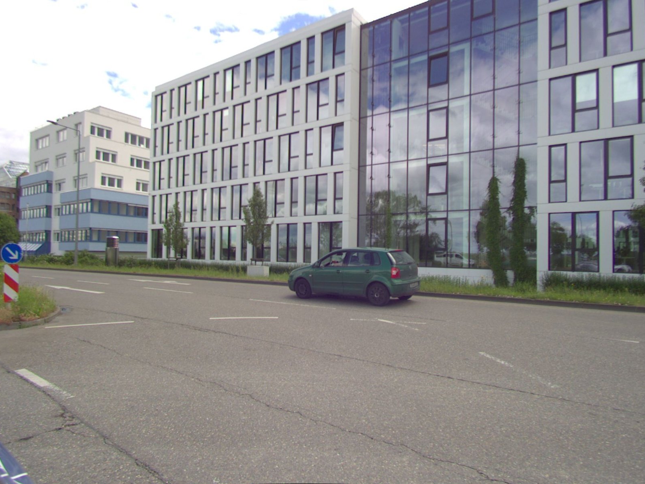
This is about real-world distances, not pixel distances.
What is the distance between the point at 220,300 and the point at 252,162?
24170mm

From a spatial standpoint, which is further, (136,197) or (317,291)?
(136,197)

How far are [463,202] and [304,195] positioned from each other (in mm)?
11565

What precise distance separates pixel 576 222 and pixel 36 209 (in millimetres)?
69915

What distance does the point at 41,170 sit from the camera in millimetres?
62368

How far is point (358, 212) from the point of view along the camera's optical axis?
29.5m

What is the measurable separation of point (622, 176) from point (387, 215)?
12.9m

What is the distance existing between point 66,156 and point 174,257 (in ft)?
104

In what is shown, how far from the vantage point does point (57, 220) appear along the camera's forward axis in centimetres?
5797

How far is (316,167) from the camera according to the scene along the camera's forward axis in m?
30.2

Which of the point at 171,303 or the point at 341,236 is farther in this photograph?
the point at 341,236

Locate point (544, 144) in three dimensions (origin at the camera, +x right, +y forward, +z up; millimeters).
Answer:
(11761, 21916, 5026)

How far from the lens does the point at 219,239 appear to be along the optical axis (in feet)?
118

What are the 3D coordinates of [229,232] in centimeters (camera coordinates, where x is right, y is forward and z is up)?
(-830, 3540, 84)

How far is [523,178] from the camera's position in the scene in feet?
76.8

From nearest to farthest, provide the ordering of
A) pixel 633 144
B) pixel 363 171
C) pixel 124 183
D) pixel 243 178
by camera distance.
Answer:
1. pixel 633 144
2. pixel 363 171
3. pixel 243 178
4. pixel 124 183

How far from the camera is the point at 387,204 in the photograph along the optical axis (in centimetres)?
2797

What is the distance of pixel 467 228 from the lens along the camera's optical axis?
1173 inches

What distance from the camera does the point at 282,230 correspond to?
34.1 m

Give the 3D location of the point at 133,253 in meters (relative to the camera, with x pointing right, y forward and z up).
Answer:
(-27.13, 56.48, -1.58)

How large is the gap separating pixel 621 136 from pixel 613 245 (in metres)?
5.20

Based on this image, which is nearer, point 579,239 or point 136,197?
point 579,239

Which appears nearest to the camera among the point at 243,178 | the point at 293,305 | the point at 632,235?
the point at 293,305
